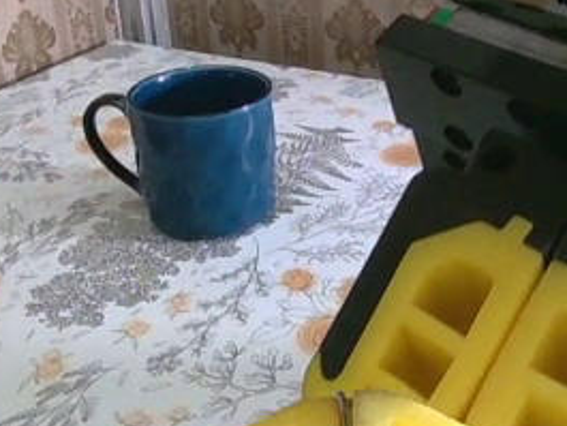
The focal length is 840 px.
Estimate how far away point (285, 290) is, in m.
0.464
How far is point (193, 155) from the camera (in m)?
0.482
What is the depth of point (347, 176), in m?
0.590
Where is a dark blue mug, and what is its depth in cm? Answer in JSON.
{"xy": [202, 120], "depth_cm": 47.1}
